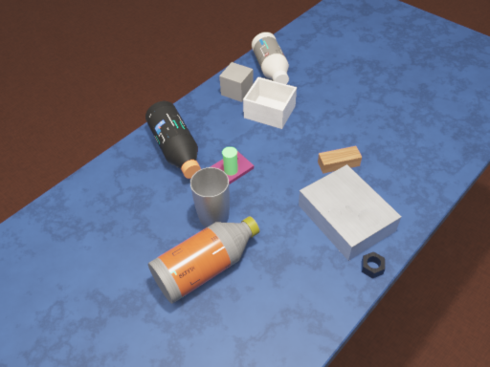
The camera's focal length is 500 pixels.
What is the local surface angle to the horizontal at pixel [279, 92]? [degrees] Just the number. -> 90
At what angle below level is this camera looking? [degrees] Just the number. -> 51
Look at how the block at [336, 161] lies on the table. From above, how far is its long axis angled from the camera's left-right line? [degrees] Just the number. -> 14
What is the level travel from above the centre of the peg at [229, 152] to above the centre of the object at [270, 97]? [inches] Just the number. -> 7
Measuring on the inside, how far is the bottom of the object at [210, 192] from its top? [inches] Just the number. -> 3
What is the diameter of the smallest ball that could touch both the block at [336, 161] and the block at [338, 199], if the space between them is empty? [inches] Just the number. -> 1
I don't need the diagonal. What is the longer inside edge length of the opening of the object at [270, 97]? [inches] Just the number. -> 3
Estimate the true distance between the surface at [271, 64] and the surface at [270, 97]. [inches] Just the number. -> 3
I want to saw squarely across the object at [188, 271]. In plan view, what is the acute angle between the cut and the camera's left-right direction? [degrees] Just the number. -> 56
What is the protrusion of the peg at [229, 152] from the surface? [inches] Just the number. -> 2
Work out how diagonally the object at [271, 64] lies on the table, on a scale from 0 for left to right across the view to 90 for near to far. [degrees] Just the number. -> 75
